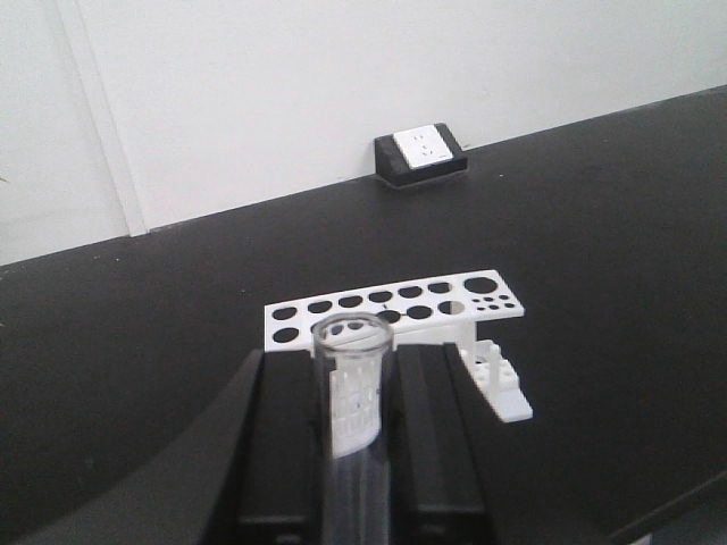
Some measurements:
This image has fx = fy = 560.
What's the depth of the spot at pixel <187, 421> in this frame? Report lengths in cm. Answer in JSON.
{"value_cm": 52.6}

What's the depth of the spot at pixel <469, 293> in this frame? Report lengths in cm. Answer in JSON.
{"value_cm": 50.7}

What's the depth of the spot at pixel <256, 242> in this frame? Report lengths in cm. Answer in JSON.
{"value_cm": 84.5}

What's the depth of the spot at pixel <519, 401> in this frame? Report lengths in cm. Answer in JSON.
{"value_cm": 50.4}

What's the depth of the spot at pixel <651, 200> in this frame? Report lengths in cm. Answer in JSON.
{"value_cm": 84.0}

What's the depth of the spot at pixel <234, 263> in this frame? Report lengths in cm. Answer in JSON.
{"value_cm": 79.3}

